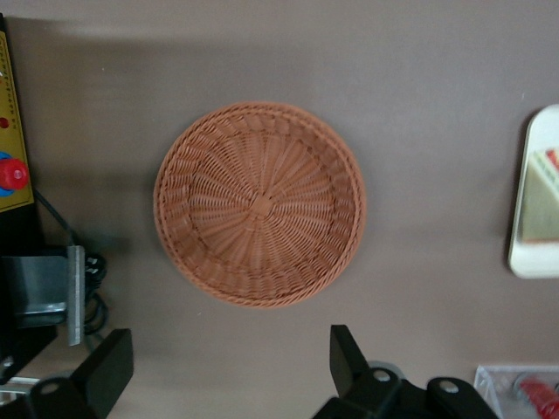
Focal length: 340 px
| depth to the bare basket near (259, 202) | 0.510 meters |
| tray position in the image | (533, 261) |
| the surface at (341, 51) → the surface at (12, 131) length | 0.474 meters |
